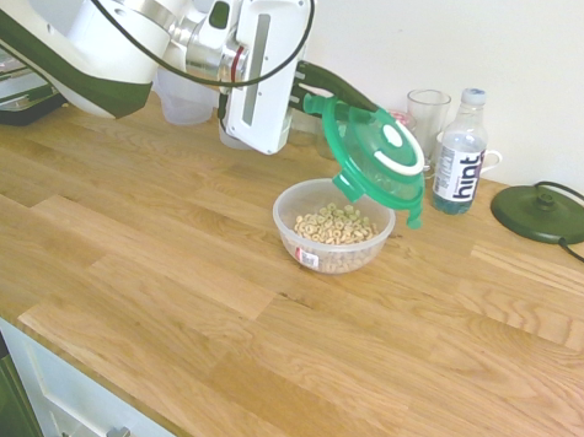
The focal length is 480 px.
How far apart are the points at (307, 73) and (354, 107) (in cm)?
6.5
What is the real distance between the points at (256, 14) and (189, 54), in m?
0.093
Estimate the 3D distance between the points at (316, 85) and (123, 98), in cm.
21.0
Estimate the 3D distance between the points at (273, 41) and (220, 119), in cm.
14.6
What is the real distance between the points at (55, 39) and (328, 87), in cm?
27.8
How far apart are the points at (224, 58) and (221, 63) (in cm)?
0.6
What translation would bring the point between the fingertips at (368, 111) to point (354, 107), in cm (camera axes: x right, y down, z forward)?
-1.6, -0.3, -0.7
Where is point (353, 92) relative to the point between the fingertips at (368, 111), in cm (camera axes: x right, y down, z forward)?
-1.7, -2.1, -0.2
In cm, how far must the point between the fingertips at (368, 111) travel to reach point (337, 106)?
3.5
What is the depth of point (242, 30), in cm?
54.1
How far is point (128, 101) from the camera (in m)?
0.506
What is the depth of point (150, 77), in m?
0.531
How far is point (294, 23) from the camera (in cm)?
51.7
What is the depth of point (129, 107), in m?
0.511
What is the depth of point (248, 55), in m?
0.562
